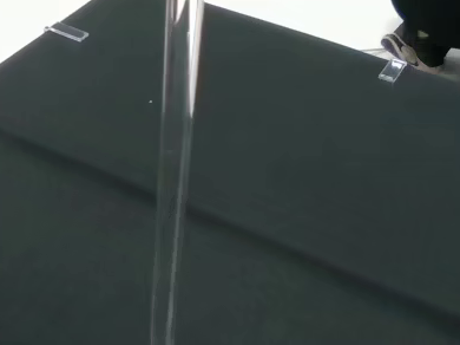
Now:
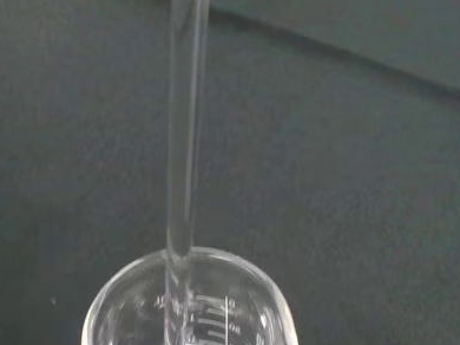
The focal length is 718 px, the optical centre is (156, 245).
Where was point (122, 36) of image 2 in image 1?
[67, 201]
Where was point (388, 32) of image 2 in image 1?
[265, 210]
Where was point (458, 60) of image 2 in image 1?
[314, 234]
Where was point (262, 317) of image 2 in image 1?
out of view
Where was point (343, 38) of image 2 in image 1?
[234, 213]
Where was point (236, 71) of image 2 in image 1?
[156, 234]
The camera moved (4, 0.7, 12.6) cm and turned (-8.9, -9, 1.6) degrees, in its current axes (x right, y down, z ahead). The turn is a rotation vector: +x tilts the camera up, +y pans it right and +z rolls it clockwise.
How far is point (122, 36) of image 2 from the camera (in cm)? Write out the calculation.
Match in image 1: (67, 201)
Lens distortion: small
With the camera's turn undone = (67, 201) rotated by (8.9, 9, -1.6) degrees = (177, 89)
Disparity in x = 177 - 122 = 55 px
Pixels from centre = 177 - 156 = 21 px
Depth = (focal length * move right - pixels from centre * move ahead) / disparity = (718 * 4 - 21 * 12.6) / 55 = (2872 - 264.6) / 55 = 2607.4 / 55 = 47.4 cm
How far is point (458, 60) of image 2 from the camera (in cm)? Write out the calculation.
Match in image 1: (314, 234)
Lens distortion: small
With the camera's turn undone = (314, 234) rotated by (8.9, 9, -1.6) degrees = (439, 111)
Disparity in y = 111 - 60 = 51 px
Pixels from centre = 111 - 245 = -134 px
Depth = (focal length * move down - pixels from centre * move ahead) / disparity = (718 * 0.7 - (-134) * 12.6) / 51 = (502.6 - (-1688.4)) / 51 = 2191 / 51 = 43.0 cm
